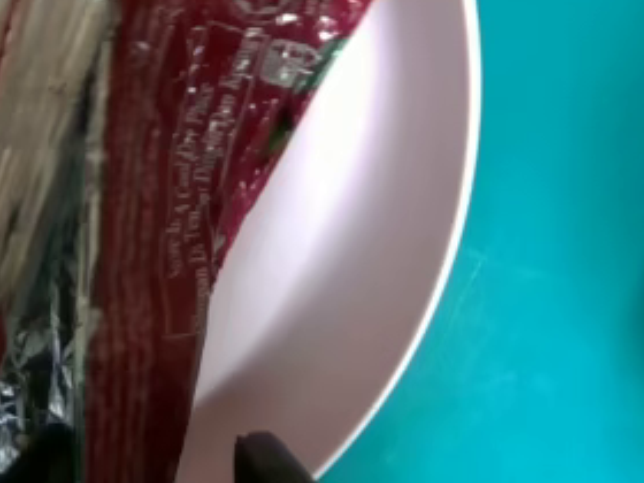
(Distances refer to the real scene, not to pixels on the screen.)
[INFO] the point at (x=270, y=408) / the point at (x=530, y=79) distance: 7 cm
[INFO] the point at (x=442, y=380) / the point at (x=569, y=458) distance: 3 cm
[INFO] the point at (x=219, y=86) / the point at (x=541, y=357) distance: 10 cm
